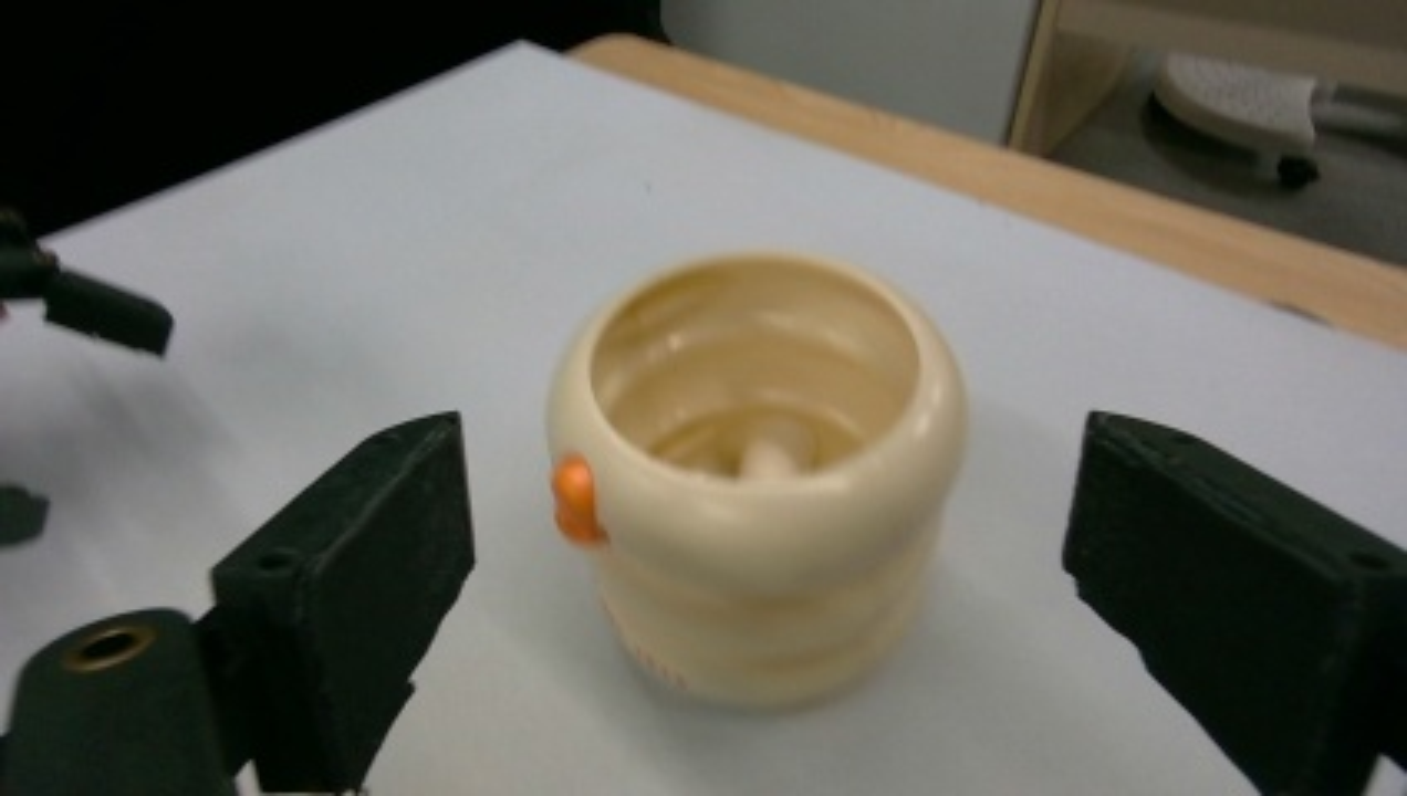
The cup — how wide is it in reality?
3.5 inches
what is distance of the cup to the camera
9.0 inches
